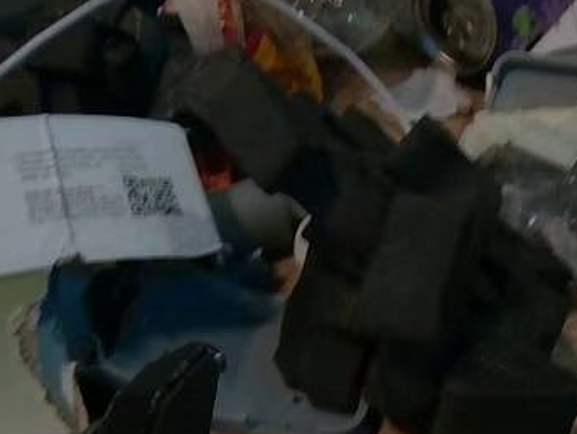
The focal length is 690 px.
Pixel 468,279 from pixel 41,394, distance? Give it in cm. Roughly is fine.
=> Roughly 12 cm
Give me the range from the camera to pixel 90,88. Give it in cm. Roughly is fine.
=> Roughly 28 cm
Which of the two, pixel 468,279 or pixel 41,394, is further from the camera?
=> Pixel 41,394
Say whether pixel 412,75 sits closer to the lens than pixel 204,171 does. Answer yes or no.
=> No
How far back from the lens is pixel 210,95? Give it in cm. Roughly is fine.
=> Roughly 20 cm
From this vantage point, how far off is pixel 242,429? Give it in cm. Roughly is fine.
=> Roughly 22 cm
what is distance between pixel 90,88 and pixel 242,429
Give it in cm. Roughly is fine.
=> Roughly 15 cm
